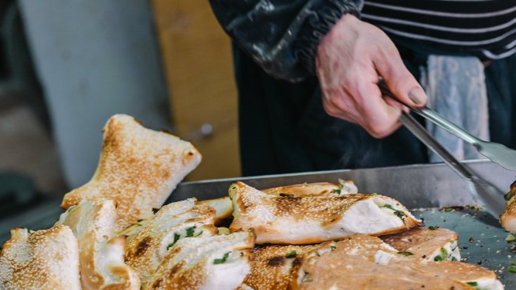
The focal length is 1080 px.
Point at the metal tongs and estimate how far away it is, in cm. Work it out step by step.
Location: (482, 147)
Edges: (378, 84), (504, 197)
Apparent span = sqrt((504 - 378)^2 + (197 - 84)^2) = 169 px
Actual span ≈ 14.0 cm
Distance = focal length * actual span / apparent span = 1080 * 14.0 / 169 = 89.5 cm
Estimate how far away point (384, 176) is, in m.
0.950
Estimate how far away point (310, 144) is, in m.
1.081
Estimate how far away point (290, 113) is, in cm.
110.3
